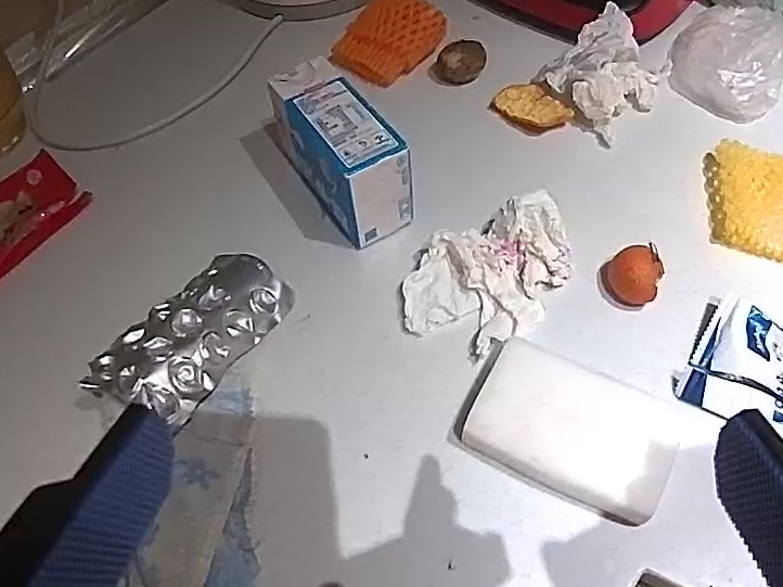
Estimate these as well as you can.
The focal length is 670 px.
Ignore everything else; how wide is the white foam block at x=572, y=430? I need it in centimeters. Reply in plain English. 6.2 centimetres wide.
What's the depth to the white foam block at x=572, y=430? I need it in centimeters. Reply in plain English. It's roughly 30.6 centimetres from the lens.
